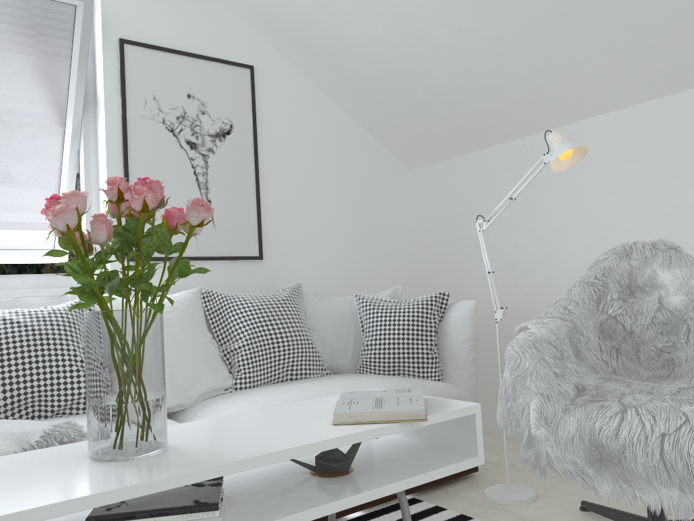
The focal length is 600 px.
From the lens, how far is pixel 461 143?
3.53 m

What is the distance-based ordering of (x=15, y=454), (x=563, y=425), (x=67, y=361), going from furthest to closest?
1. (x=67, y=361)
2. (x=563, y=425)
3. (x=15, y=454)

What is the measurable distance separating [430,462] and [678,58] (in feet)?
6.54

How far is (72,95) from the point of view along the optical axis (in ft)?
9.30

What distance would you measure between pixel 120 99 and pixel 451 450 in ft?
7.33

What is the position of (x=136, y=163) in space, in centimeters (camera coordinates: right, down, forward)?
(-101, -47, 288)

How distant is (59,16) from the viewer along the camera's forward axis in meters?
2.69

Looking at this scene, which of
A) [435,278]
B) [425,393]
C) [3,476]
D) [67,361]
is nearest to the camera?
[3,476]

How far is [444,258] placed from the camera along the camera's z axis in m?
3.75

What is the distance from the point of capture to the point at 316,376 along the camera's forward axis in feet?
8.82

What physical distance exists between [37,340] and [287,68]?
81.5 inches

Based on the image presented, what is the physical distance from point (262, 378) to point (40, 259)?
1.43m

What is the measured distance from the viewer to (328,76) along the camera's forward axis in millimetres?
3456

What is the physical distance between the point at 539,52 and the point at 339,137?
1.32 meters

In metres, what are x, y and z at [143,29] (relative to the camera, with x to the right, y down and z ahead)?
(-1.00, -1.14, 2.96)

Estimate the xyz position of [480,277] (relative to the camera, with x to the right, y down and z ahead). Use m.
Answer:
(0.78, 0.10, 3.52)

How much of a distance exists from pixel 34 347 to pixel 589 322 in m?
1.96

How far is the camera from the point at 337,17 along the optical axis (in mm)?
3011

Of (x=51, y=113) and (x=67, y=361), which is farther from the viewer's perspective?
(x=51, y=113)

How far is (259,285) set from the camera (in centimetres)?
324

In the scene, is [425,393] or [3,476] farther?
[425,393]

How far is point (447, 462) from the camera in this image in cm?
156
